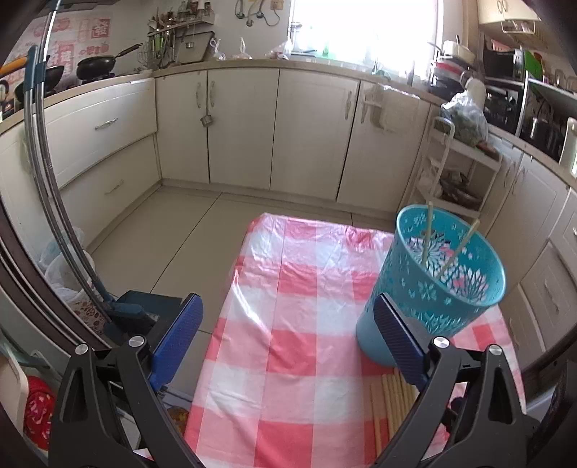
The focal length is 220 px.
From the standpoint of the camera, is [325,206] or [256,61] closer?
[256,61]

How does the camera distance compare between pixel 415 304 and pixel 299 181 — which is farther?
pixel 299 181

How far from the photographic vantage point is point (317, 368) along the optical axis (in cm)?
21.2

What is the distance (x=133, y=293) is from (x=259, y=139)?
91.8 cm

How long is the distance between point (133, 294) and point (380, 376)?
0.845m

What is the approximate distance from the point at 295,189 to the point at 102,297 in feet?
3.396

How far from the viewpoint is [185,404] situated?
43.6cm

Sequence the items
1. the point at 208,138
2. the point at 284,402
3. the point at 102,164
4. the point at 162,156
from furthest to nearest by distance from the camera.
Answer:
the point at 162,156 → the point at 208,138 → the point at 102,164 → the point at 284,402

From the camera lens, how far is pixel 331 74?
79.2 centimetres

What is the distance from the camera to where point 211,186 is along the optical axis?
1.266 m

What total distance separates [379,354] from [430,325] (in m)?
0.092

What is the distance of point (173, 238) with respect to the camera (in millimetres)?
960

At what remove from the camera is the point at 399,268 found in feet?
0.520

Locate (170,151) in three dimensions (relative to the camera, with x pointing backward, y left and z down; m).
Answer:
(-1.136, 0.697, -0.496)

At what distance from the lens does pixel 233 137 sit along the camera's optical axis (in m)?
1.055

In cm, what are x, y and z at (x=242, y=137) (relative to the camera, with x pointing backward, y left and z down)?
(-105.1, 22.8, -49.5)

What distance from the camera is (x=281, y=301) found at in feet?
0.918

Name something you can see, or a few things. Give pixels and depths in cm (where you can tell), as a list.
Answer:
- teal perforated basket [436,284]: 12.3 cm
- mop [72,251]
- pink checked tablecloth [289,324]: 25.4 cm
- white shelf cart [454,169]: 87.3 cm
